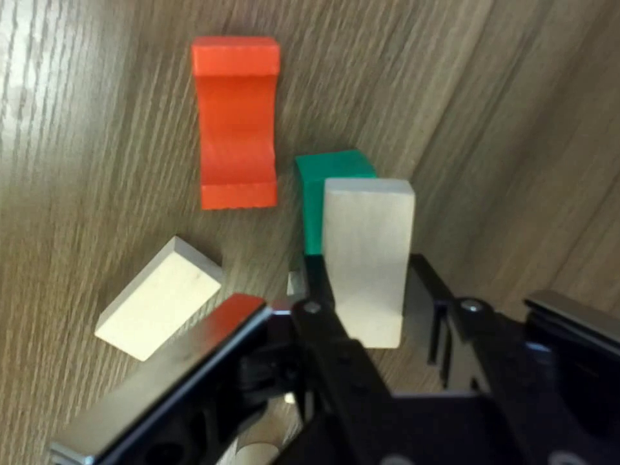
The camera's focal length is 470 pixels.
- distance from the surface at (61, 44) to the surface at (269, 214)?
A: 31.5 cm
B: 18.6 cm
C: 11.0 cm
D: 6.5 cm
- C
- Let me know the depth of the surface at (321, 55).
A: 55.3 cm
B: 19.6 cm
C: 33.0 cm
D: 92.7 cm
- B
- Is the gap between the camera and the surface at (206, 36) smaller than 12 cm?
A: Yes
B: No
- B
- Measured from the camera, is the surface at (166, 211) farther than the surface at (61, 44)?
A: No
B: Yes
- B
- Tell me the distance between the camera and the surface at (175, 374).
A: 6.0 cm
B: 9.7 cm
C: 2.3 cm
D: 3.7 cm
- B
- Quick one: depth of the surface at (269, 214)?
A: 22.7 cm
B: 10.8 cm
C: 5.2 cm
- A
- What is the depth value of the surface at (97, 426)?
A: 19.1 cm
B: 8.3 cm
C: 5.5 cm
D: 12.6 cm
- B
- The surface at (166, 211) and the surface at (97, 426): distance?
A: 14.5 cm
B: 6.7 cm
- A
